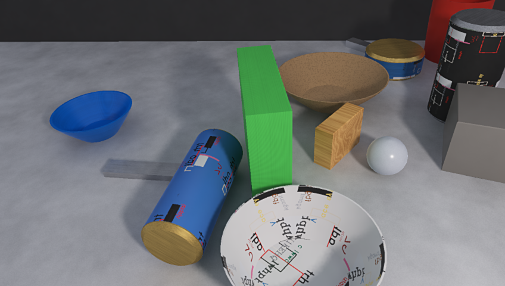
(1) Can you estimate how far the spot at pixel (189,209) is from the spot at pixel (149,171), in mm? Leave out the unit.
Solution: 125
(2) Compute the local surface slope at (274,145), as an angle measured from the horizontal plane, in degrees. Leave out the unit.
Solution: 90
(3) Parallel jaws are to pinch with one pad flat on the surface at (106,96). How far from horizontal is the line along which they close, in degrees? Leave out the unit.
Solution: 33
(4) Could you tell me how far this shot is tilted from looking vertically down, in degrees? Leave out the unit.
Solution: 53
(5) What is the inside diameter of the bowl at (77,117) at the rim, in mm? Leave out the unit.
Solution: 95
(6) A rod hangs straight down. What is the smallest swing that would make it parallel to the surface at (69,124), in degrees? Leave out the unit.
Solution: 38
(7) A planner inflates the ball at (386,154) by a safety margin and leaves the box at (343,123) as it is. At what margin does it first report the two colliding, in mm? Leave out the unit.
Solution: 24
